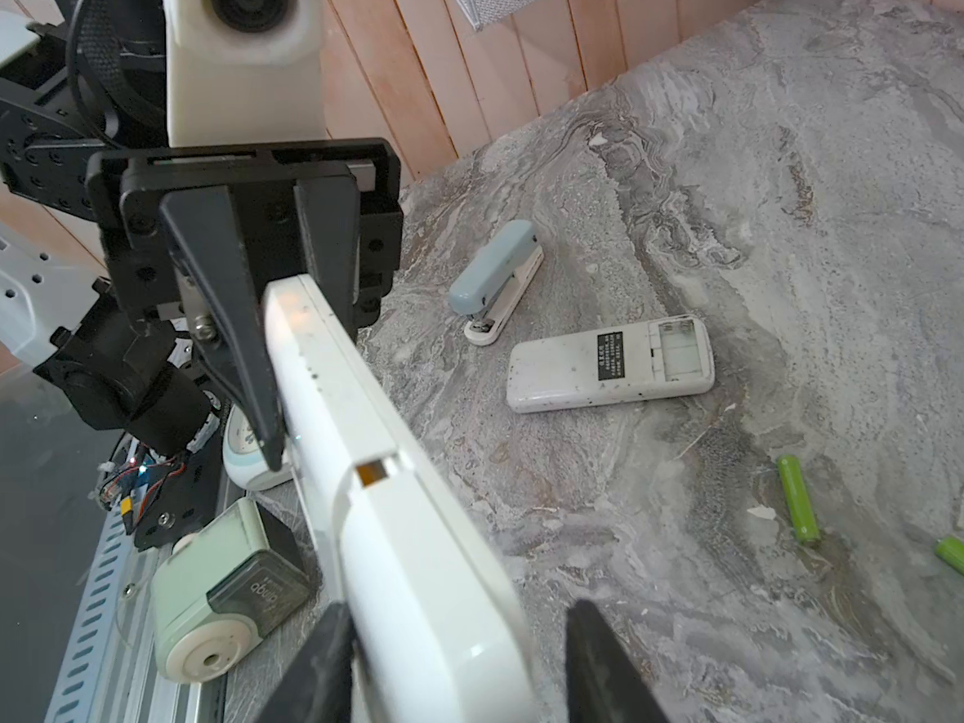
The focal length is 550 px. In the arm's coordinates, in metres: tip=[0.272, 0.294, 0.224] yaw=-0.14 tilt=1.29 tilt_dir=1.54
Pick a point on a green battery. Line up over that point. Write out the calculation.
Green battery: pixel (962, 559)
Going straight down, the gripper lands at: (451, 631)
Offset right in the picture ≈ 0.158 m
Offset up in the picture ≈ 0.068 m
Picture right, in the arm's axes = (cos(yaw), sin(yaw)) = (cos(-0.14), sin(-0.14)) = (0.990, -0.140)
Picture up, in the arm's axes = (-sin(yaw), cos(yaw)) = (0.140, 0.990)
Move = offset right × picture right + offset up × picture up = 0.158 × (0.990, -0.140) + 0.068 × (0.140, 0.990) = (0.166, 0.045) m
Target = tip + move = (0.272, 0.294) + (0.166, 0.045) = (0.438, 0.339) m
Length of the move = √(0.166² + 0.045²) = 0.172 m
Lined up to begin with (within 0.02 m)? 0.172 ≥ 0.02, so no
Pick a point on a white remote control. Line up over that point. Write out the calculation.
White remote control: pixel (640, 361)
Going straight down, the gripper lands at: (451, 631)
Offset right in the picture ≈ 0.054 m
Offset up in the picture ≈ 0.203 m
Picture right, in the arm's axes = (cos(yaw), sin(yaw)) = (cos(-0.14), sin(-0.14)) = (0.990, -0.140)
Picture up, in the arm's axes = (-sin(yaw), cos(yaw)) = (0.140, 0.990)
Move = offset right × picture right + offset up × picture up = 0.054 × (0.990, -0.140) + 0.203 × (0.140, 0.990) = (0.082, 0.193) m
Target = tip + move = (0.272, 0.294) + (0.082, 0.193) = (0.354, 0.487) m
Length of the move = √(0.082² + 0.193²) = 0.210 m
Lined up to begin with (within 0.02 m)? 0.210 ≥ 0.02, so no
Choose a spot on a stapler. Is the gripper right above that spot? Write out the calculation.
Stapler: pixel (488, 286)
Going straight down, the gripper lands at: (451, 631)
Offset right in the picture ≈ -0.037 m (as if seen from straight overhead; perspective puts the point's pixel right of the landing spot)
Offset up in the picture ≈ 0.286 m
Picture right, in the arm's axes = (cos(yaw), sin(yaw)) = (cos(-0.14), sin(-0.14)) = (0.990, -0.140)
Picture up, in the arm's axes = (-sin(yaw), cos(yaw)) = (0.140, 0.990)
Move = offset right × picture right + offset up × picture up = -0.037 × (0.990, -0.140) + 0.286 × (0.140, 0.990) = (0.003, 0.288) m
Target = tip + move = (0.272, 0.294) + (0.003, 0.288) = (0.275, 0.582) m
Length of the move = √(0.003² + 0.288²) = 0.288 m
Lined up (within 0.02 m)? 0.288 ≥ 0.02, so no
